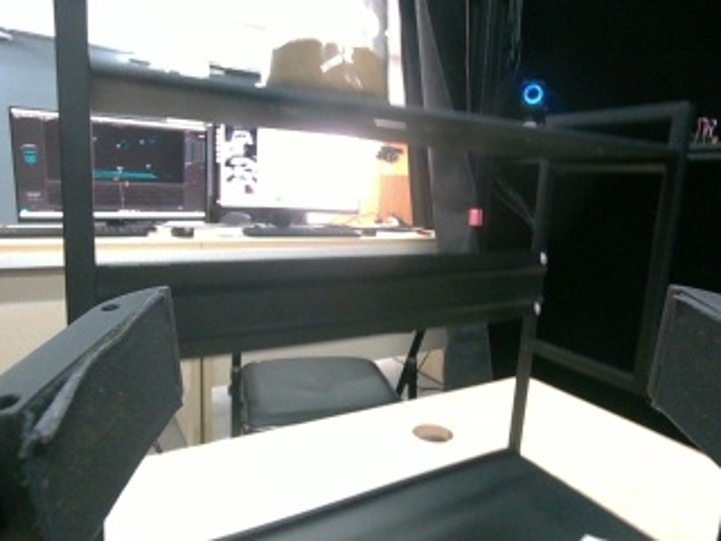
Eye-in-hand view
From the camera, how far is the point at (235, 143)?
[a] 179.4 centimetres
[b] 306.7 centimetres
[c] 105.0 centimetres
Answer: a
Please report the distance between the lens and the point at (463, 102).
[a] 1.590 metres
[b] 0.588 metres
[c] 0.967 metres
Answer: a
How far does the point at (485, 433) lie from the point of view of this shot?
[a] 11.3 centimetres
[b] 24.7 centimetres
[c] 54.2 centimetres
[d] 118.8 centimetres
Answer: c
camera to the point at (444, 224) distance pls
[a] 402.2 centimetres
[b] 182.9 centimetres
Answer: b
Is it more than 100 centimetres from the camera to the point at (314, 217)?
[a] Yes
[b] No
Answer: a
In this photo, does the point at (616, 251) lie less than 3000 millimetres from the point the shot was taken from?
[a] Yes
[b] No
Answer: a
